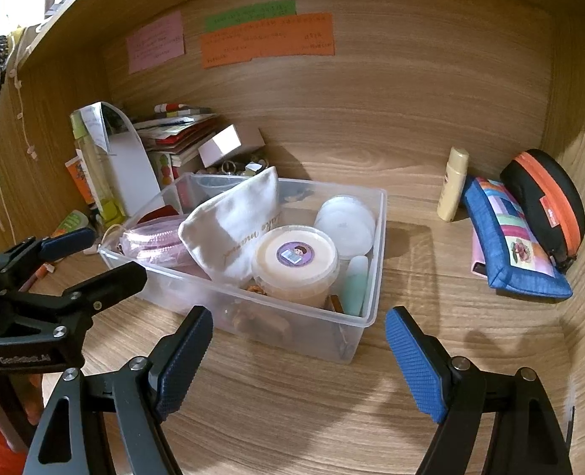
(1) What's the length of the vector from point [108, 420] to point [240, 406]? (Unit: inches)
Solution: Roughly 5.2in in a straight line.
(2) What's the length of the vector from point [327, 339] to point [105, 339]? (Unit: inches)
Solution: Roughly 9.3in in a straight line.
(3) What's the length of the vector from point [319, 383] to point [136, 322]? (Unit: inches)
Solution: Roughly 7.8in in a straight line.
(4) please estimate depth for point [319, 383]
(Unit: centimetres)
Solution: Close to 17.9cm.
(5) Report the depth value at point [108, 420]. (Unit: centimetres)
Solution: 14.4cm, roughly.
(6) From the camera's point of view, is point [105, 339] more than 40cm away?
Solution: no
